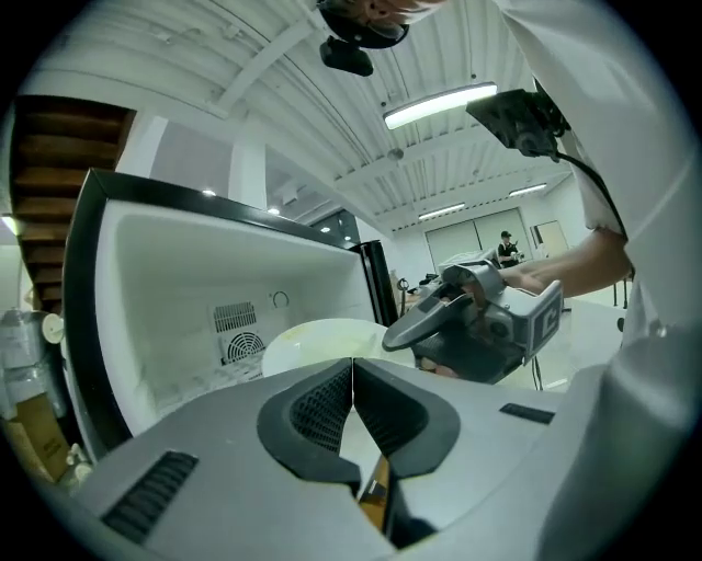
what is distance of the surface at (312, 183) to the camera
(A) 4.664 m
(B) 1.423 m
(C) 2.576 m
C
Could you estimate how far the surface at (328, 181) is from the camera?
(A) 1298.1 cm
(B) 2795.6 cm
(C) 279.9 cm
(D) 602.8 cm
C
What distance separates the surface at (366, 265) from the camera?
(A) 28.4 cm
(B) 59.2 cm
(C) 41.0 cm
C
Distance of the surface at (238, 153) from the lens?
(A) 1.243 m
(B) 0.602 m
A
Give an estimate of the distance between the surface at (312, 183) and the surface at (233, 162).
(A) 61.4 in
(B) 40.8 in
A
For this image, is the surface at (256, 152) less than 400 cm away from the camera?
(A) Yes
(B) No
A
